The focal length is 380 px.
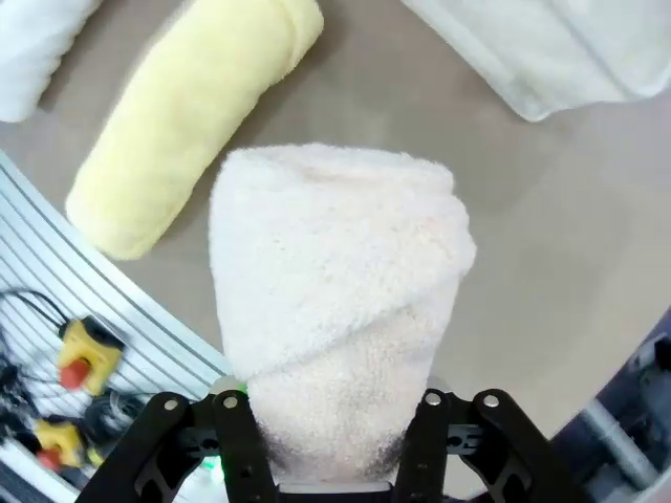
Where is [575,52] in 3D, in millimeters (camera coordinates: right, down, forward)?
(132, -114, 159)

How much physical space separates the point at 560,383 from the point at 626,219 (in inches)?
7.18

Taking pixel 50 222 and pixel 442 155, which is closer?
pixel 442 155

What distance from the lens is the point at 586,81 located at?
0.562 ft

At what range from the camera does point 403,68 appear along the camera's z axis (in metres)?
0.255

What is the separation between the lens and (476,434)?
3.95 inches

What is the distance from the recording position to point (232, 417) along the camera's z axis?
9.5 centimetres

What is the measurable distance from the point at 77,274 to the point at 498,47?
1.774 ft

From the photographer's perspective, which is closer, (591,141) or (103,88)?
(103,88)

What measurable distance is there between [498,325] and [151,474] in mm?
307

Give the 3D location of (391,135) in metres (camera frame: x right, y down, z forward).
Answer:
(0.040, -0.090, 0.269)

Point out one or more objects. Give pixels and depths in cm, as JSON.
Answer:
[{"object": "red button", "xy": [79, 362], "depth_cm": 39.8}, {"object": "pink towel", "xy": [336, 304], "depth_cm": 8.5}]

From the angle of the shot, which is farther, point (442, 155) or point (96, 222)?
point (442, 155)

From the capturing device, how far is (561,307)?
1.037ft

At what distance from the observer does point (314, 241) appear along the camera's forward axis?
0.087m

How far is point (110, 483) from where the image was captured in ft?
0.226

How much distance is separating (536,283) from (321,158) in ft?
0.923

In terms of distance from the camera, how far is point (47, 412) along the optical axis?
49.3 cm
